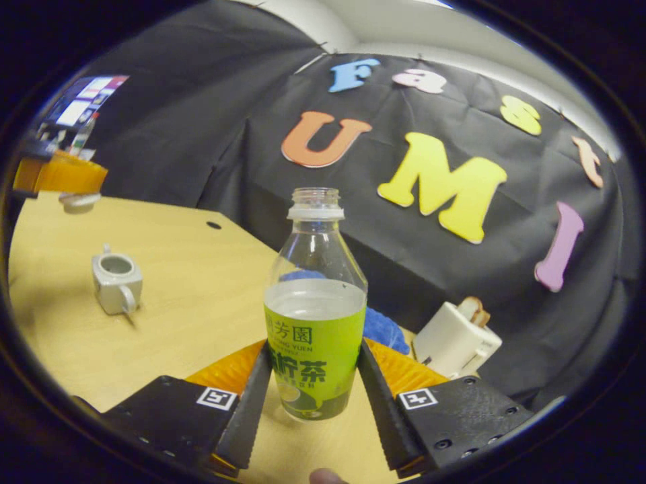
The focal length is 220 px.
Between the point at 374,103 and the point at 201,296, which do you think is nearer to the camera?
the point at 201,296

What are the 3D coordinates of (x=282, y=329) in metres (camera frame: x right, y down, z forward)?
(-0.020, 0.050, 0.099)

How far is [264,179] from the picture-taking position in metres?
0.83

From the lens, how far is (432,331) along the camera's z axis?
1.438ft

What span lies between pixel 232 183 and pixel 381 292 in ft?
2.69

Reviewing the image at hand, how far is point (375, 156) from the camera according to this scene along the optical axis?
0.69 metres

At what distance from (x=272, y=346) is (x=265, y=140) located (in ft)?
3.31

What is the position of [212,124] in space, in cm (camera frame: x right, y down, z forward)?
(-55.1, -68.4, 83.1)

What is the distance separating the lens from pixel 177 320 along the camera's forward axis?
23.8 centimetres

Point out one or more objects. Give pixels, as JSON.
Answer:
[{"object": "small silver teapot", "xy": [116, 282]}, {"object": "white teapot lid", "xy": [79, 200]}, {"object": "clear water bottle", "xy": [315, 316]}]

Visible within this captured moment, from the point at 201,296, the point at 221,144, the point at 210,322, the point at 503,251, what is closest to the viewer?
the point at 210,322

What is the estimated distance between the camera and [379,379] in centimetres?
8.2

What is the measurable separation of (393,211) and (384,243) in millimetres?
117

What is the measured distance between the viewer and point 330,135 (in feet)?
2.55

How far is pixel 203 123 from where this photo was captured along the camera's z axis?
0.79 m

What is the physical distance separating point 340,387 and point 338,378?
1.4cm

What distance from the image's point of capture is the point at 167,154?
73.1cm

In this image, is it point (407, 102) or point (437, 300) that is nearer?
point (437, 300)
